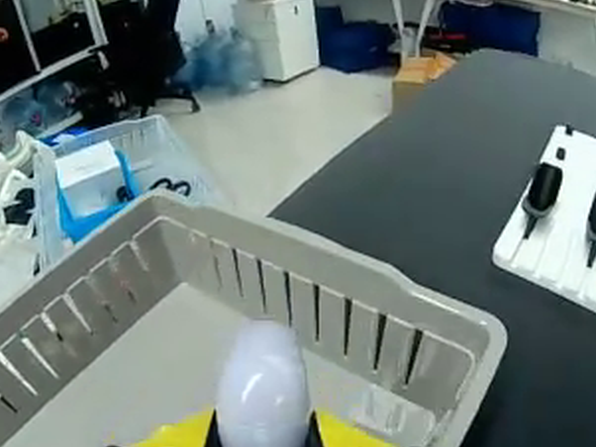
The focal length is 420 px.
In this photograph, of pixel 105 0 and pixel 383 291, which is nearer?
pixel 383 291

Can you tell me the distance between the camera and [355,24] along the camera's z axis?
305.2cm

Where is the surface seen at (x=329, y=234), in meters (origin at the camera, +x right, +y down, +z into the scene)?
(0.026, 0.009, 0.348)

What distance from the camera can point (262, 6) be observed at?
2529 mm

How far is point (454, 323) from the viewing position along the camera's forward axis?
17.6 centimetres

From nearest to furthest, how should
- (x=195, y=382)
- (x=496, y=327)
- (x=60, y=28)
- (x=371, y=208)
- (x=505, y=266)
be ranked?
(x=496, y=327)
(x=195, y=382)
(x=505, y=266)
(x=371, y=208)
(x=60, y=28)

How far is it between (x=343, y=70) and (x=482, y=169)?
2820 mm

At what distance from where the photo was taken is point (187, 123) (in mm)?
2569

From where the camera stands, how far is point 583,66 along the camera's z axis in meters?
2.390

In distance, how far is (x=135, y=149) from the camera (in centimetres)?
71.1

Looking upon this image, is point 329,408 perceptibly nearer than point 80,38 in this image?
Yes

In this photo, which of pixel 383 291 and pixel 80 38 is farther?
pixel 80 38

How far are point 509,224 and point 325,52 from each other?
3.012m

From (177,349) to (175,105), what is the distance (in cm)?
288.3

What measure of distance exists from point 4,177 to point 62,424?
660mm

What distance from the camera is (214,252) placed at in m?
0.269

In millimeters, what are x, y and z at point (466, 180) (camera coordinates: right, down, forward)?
(167, -44, 391)

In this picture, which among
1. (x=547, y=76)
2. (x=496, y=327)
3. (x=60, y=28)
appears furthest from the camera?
(x=60, y=28)

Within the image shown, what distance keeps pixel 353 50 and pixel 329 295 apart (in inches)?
117.92

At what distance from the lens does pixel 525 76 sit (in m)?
0.645

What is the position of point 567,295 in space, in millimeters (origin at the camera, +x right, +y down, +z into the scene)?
(202, 49, 262)

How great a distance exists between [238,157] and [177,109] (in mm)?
995

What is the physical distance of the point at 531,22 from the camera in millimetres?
2337
